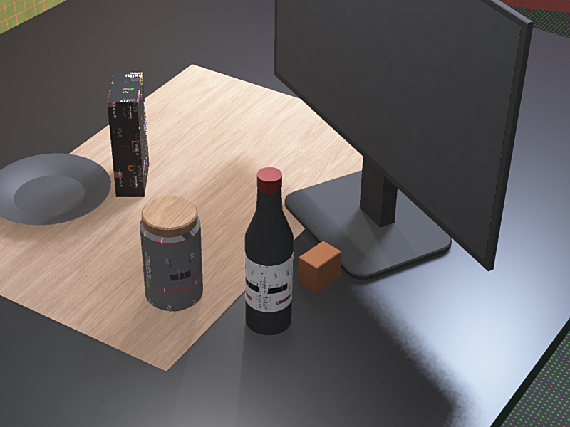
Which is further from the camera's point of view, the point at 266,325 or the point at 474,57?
the point at 266,325

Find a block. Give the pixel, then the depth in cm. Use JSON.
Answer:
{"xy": [319, 267], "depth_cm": 147.9}

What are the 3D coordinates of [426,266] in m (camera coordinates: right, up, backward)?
(0.196, -0.074, -1.553)

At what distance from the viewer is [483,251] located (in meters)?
1.365

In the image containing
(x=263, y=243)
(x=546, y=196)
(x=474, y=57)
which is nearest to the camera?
(x=474, y=57)

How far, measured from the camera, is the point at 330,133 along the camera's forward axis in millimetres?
1821

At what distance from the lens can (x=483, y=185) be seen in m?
1.324

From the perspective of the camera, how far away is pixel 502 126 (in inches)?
49.50

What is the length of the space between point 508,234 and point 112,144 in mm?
584

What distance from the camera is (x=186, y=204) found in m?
1.424

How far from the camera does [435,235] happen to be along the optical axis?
5.222 feet

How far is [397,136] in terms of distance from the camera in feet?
4.812

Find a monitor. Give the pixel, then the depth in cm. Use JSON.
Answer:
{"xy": [407, 122], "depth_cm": 143.5}

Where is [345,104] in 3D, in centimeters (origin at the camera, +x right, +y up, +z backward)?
(8.5, 15.3, -156.7)

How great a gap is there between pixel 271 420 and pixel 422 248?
0.378 meters

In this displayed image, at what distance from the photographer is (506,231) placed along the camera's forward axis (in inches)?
63.74

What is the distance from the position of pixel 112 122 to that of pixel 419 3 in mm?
495

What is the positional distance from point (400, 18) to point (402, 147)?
0.175 m

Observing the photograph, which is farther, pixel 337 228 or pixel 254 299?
pixel 337 228
